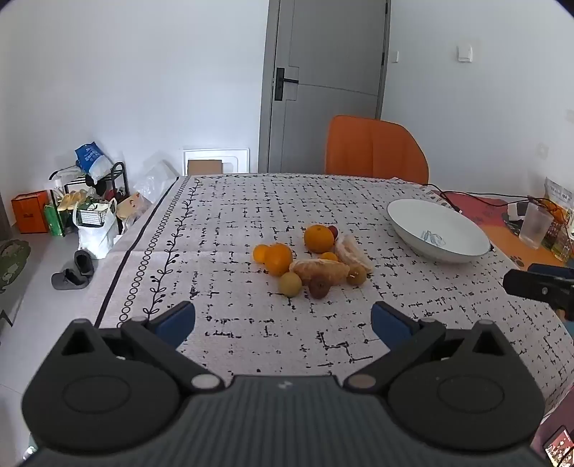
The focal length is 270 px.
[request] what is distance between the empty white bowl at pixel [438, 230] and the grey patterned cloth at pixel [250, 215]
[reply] The straight-line distance between the empty white bowl at pixel [438, 230] and the grey patterned cloth at pixel [250, 215] is 0.356 metres.
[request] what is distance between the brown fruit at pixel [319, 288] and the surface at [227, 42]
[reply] The straight-line distance between the brown fruit at pixel [319, 288] and the surface at [227, 42] is 1.756 metres.
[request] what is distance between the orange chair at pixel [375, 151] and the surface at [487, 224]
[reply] The straight-line distance between the orange chair at pixel [375, 151] and the surface at [487, 224] is 0.543 metres.
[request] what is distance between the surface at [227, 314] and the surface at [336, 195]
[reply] The straight-line distance between the surface at [227, 314] and the surface at [336, 195] is 0.384 metres.
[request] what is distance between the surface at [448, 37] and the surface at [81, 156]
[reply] The straight-line distance between the surface at [448, 37] and the surface at [81, 156] is 2.325 metres.
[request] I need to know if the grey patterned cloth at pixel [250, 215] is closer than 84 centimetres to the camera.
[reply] Yes
